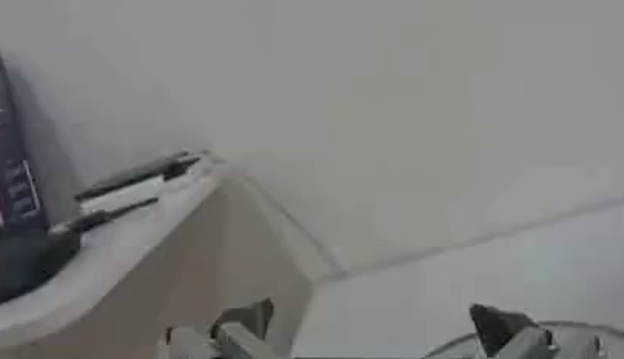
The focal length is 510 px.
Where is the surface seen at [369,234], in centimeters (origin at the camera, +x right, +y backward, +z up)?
(7.9, -69.4, -7.6)

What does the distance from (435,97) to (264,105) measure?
0.221m

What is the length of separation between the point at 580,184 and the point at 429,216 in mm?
190

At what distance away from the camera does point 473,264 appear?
23.93 inches

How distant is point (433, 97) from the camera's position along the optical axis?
24.23 inches

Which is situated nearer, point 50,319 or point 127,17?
point 50,319

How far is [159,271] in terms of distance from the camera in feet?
2.625

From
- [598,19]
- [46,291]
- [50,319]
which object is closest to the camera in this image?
[50,319]

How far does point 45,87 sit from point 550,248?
71.6cm

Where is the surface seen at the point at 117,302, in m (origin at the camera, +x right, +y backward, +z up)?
(-0.311, -0.840, -0.199)

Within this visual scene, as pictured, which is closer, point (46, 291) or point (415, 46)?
point (46, 291)

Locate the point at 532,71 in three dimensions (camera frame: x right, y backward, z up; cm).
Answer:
(25.8, -57.7, 12.6)

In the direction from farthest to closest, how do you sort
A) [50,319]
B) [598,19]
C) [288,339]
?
1. [288,339]
2. [598,19]
3. [50,319]

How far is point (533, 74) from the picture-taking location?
22.76 inches

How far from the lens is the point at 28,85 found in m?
0.761

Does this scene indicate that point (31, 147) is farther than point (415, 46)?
Yes

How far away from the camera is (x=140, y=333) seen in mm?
849

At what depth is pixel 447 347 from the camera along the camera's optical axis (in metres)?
0.480

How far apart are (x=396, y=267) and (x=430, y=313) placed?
133mm

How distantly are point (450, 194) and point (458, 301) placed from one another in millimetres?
150

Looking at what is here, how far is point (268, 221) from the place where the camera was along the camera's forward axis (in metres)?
0.726

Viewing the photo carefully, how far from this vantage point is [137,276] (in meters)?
0.812

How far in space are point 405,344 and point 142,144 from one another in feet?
1.508
